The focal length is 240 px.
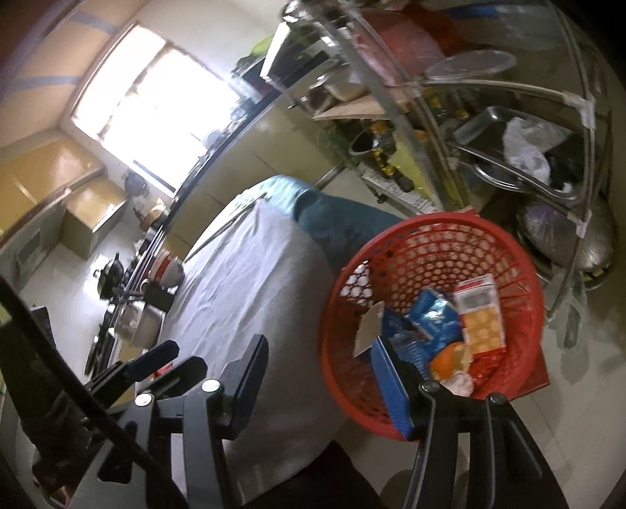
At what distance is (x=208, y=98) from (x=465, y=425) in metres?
2.405

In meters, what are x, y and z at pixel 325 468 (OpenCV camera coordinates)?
(0.010, 0.228, 0.219)

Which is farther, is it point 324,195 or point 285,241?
point 324,195

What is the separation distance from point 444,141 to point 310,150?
130.6 centimetres

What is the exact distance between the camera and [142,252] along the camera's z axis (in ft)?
5.189

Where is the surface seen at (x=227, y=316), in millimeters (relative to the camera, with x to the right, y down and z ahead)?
(-139, 63, 352)

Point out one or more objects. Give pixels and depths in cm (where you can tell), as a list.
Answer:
- blue foil packet (430,317): 28.5 cm
- round red perforated plastic basket (520,282): 16.4 cm
- red-and-white cigarette box (479,298): 20.3 cm
- bright window (157,118)

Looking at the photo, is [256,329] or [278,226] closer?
[256,329]

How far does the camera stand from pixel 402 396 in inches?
2.89

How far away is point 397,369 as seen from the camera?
88mm

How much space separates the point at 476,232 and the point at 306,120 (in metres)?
1.537

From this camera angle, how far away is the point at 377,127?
0.652 m

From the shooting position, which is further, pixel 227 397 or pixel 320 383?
pixel 320 383

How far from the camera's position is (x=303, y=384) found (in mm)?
238

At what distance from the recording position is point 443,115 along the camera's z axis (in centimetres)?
54.9

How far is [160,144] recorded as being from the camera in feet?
5.319

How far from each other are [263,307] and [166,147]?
2.265 meters

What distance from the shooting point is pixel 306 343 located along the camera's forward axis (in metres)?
0.260
